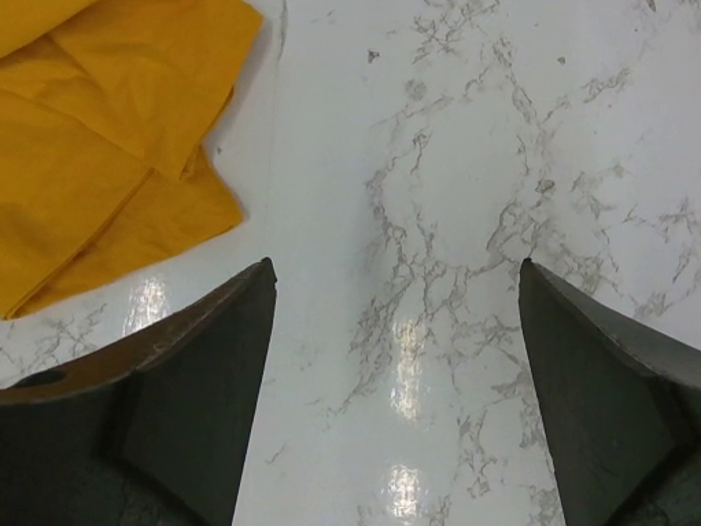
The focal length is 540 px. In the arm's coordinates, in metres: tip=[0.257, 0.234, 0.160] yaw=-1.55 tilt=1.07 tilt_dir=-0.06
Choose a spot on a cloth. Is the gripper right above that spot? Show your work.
Cloth: pixel (100, 76)
Spot straight below the gripper: (362, 293)
Offset right in the image: about -0.135 m
Offset up in the image: about 0.108 m
Image right, in the arm's axes = (cos(yaw), sin(yaw)) = (cos(-1.55), sin(-1.55)) = (0.021, -1.000)
Image up, in the arm's axes = (-sin(yaw), cos(yaw)) = (1.000, 0.021)
Move = offset right * image right + offset up * image up = -0.135 * (0.021, -1.000) + 0.108 * (1.000, 0.021) = (0.105, 0.137) m
New position = tip + move = (0.257, 0.234) + (0.105, 0.137) = (0.362, 0.371) m
Distance to move = sqrt(0.105^2 + 0.137^2) = 0.173 m
Lined up (within 0.02 m)? 0.173 >= 0.02, so no
